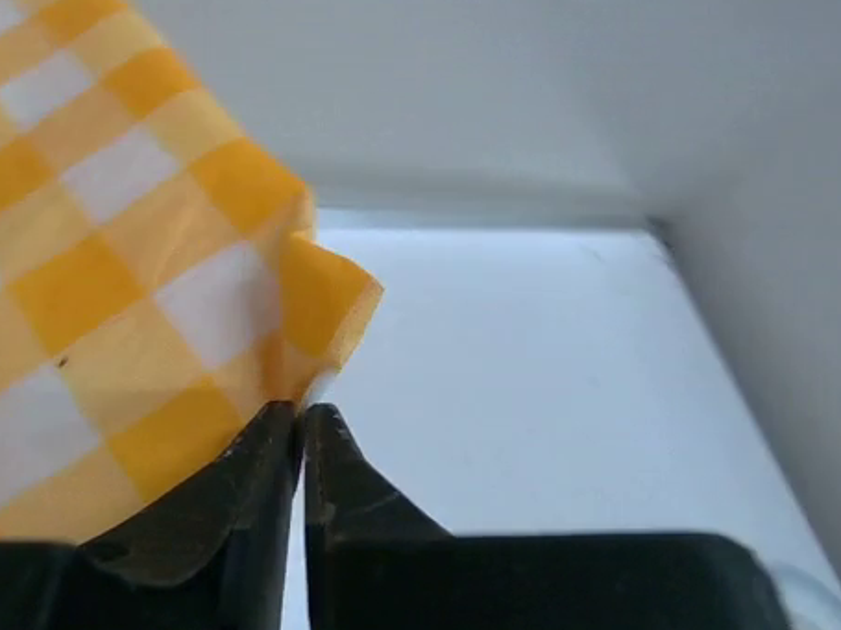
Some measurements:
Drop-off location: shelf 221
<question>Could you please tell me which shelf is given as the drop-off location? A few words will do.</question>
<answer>Shelf 221</answer>
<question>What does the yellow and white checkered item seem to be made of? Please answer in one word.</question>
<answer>Fabric</answer>
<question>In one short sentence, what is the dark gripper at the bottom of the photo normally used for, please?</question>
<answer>It is normally used for grasping and holding objects.</answer>
<question>whats the distance gripper tips -> the cloth at [21, 292]</question>
<answer>Around 8.4 cm to the cloth at [21, 292].</answer>
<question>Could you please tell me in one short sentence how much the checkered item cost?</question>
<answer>I'm sorry, but the photo doesn't show what it cost.</answer>
